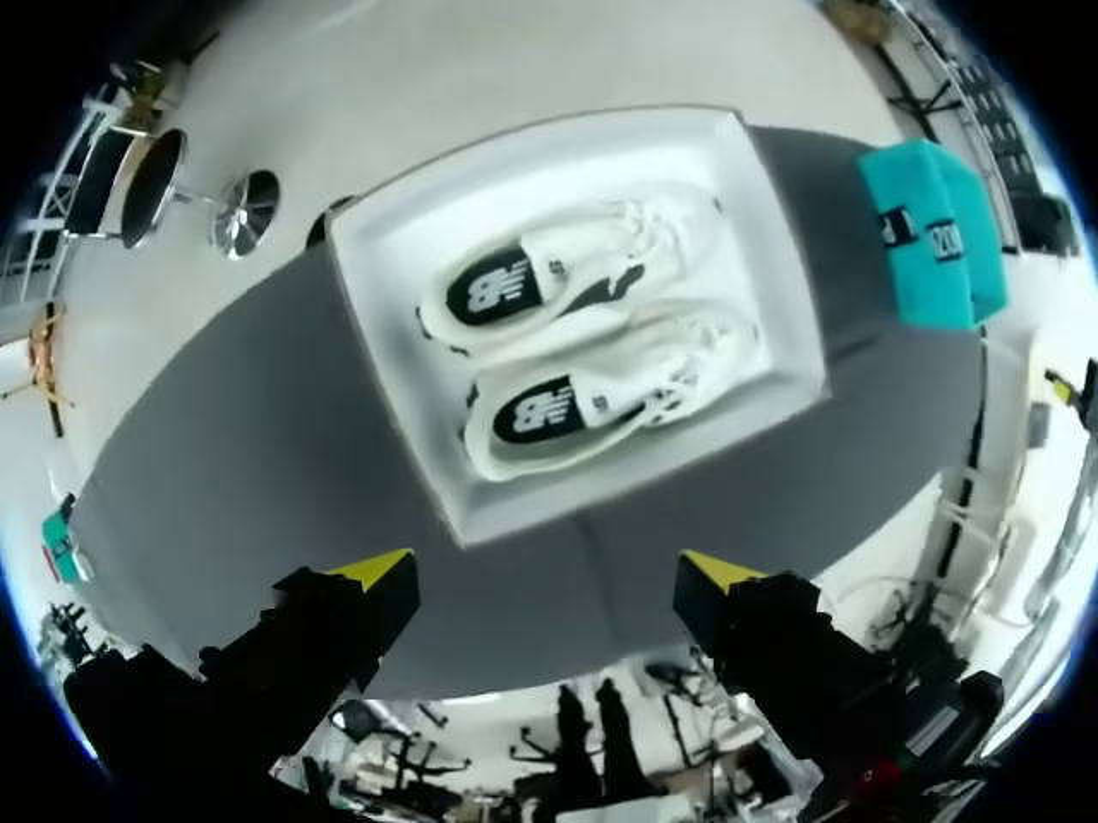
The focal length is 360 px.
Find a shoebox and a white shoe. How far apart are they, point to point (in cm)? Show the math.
Shoebox: at (421, 222), depth: about 29.6 cm
White shoe: at (542, 415), depth: about 31.8 cm
Offset across the image: about 22.1 cm
Depth offset = 31.8 - 29.6 = 2.2 cm
Distance = sqrt(offset across the image^2 + depth offset^2) = sqrt(22.1^2 + 2.2^2) = 22.2 cm
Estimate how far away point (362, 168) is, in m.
0.89
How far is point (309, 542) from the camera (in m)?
0.39
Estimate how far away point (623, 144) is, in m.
0.28
